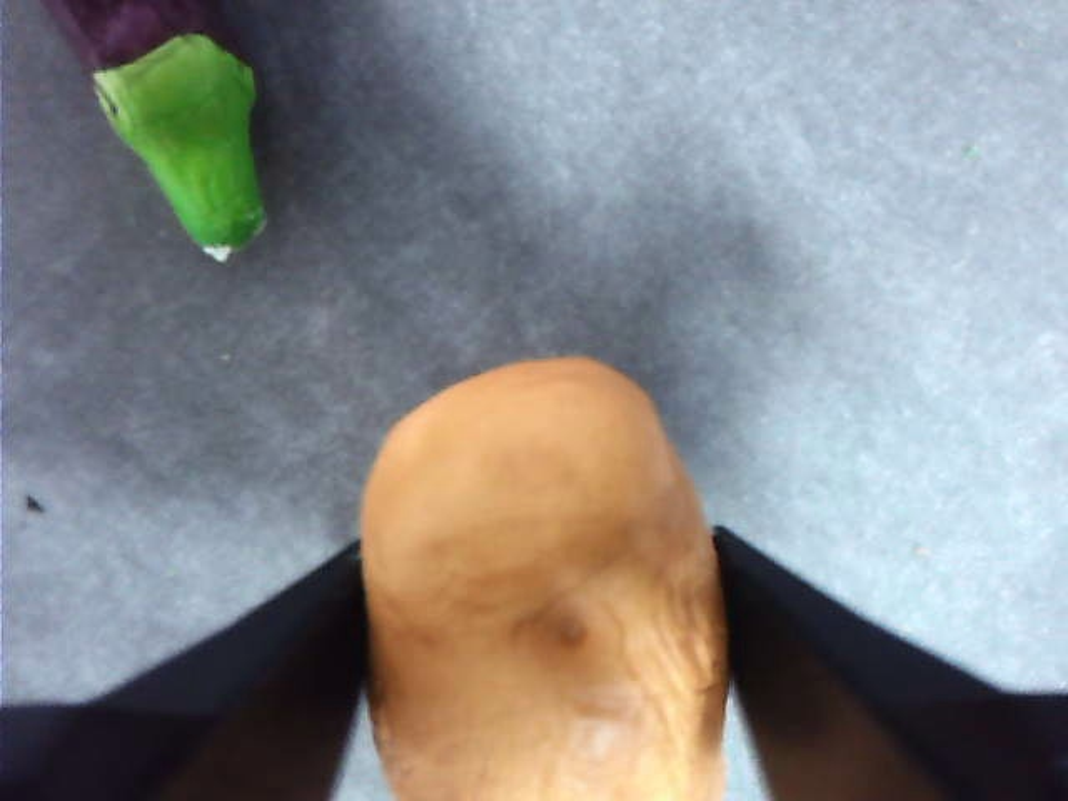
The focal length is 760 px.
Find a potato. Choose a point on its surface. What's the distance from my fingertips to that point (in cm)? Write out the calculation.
Where the fingertips would meet: pixel (546, 554), depth ≈ 13.3 cm
Potato: pixel (543, 579), depth ≈ 9.3 cm
Ahead = object depth - fingertip depth = 9.3 - 13.3 = -4.0 cm
Right of the fingertips ≈ 0.0 cm
Down from the fingertips ≈ -0.5 cm
Straight-line distance = sqrt(ahead^2 + right^2 + down^2) = sqrt((-4.0)^2 + 0.0^2 + (-0.5)^2) = 4.0 cm
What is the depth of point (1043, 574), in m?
0.160
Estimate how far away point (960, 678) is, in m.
0.082
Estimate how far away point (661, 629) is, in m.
0.097
